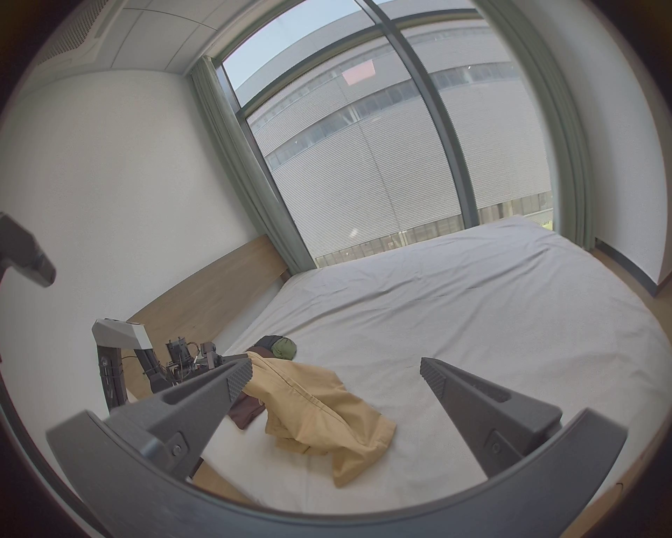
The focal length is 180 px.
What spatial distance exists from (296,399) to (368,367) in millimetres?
246

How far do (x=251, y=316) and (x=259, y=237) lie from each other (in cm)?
68.0

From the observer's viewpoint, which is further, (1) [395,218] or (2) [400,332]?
(1) [395,218]

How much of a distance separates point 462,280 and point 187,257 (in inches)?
60.31

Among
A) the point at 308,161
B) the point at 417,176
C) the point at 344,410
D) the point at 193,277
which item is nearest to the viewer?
the point at 344,410

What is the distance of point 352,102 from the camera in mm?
1042

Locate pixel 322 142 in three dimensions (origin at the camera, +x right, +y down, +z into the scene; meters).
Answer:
(-0.104, -0.993, 1.239)

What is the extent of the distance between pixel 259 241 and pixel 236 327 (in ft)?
2.43

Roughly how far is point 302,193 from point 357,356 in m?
1.35

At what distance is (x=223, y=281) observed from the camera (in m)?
1.12

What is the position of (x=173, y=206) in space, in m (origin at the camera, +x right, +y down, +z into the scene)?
(-1.092, -0.421, 0.928)

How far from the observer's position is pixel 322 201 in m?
1.46

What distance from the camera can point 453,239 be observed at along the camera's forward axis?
102.4 centimetres

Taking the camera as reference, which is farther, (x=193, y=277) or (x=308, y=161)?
(x=308, y=161)

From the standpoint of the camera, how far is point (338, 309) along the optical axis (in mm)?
895

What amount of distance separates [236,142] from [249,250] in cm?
92.6

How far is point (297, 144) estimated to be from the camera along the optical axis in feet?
4.24

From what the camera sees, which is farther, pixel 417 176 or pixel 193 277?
pixel 417 176

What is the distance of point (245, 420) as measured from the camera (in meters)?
0.46

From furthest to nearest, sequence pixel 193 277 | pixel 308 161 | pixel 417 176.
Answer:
pixel 308 161
pixel 417 176
pixel 193 277

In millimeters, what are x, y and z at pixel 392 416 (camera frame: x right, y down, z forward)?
(141, 362, 359)

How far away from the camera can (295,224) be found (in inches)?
63.92

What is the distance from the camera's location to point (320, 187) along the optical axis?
141.2 cm
